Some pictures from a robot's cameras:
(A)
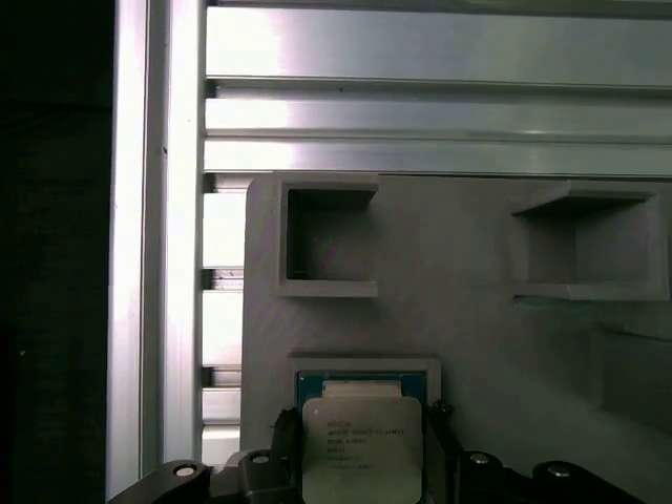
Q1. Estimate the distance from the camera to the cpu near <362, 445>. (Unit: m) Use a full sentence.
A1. The cpu near <362, 445> lies at roughly 0.145 meters from the camera.

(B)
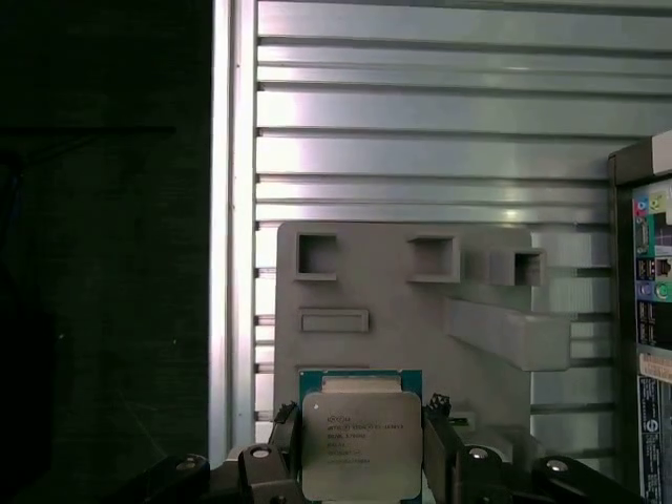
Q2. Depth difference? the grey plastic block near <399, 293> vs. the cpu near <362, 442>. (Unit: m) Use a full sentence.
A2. The grey plastic block near <399, 293> is more remote from the camera than the cpu near <362, 442> by 0.203 meters.

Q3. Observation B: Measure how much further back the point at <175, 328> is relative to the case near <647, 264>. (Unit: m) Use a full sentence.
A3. How much farther the point at <175, 328> is than the case near <647, 264> from the camera: 0.817 meters.

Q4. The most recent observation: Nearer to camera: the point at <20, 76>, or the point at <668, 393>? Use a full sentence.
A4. The nearer to the camera, of the point at <20, 76> and the point at <668, 393>, is the point at <668, 393>.

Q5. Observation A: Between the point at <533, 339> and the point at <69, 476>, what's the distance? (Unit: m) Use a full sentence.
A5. The point at <533, 339> and the point at <69, 476> sit about 1.157 meters from each other.

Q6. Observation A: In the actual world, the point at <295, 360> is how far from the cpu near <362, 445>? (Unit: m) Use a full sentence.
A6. The real-world distance between the point at <295, 360> and the cpu near <362, 445> is approximately 0.038 meters.

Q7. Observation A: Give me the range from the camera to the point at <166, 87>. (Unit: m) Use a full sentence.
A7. Looking through the camera, the point at <166, 87> is about 0.175 meters away.

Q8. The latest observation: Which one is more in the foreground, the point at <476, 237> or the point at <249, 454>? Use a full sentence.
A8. Between the point at <476, 237> and the point at <249, 454>, the one more in the foreground is the point at <249, 454>.

